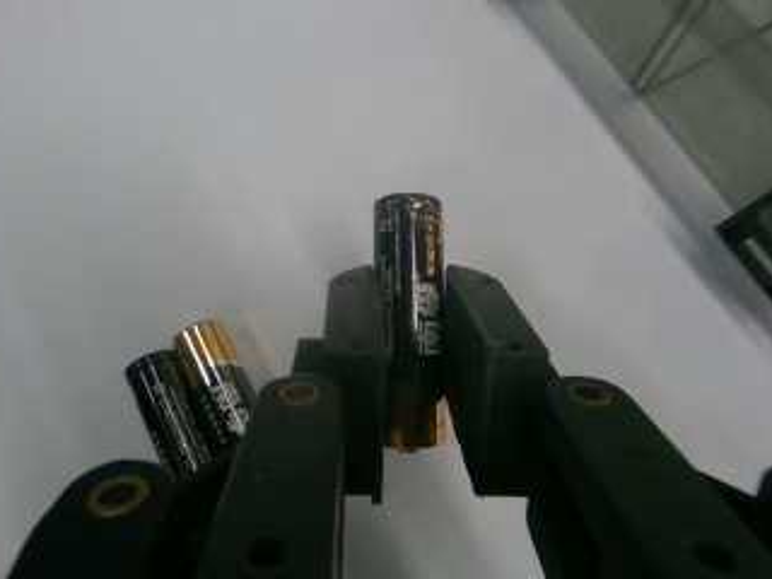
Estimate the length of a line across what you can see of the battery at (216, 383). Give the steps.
True span ~ 1.5 cm
Edge pixels: (185, 396), (244, 373)
Span in the image = sqrt((244 - 185)**2 + (396 - 373)**2) = 63 px
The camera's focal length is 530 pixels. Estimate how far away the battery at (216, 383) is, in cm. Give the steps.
Depth = focal length * true span / span in the image = 530 * 1.5 / 63 = 12.6 cm
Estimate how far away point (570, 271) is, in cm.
14.5
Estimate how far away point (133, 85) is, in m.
0.170
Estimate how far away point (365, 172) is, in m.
0.157
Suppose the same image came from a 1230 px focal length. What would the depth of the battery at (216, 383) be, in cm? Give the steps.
Depth = focal length * true span / span in the image = 1230 * 1.5 / 63 = 29.3 cm
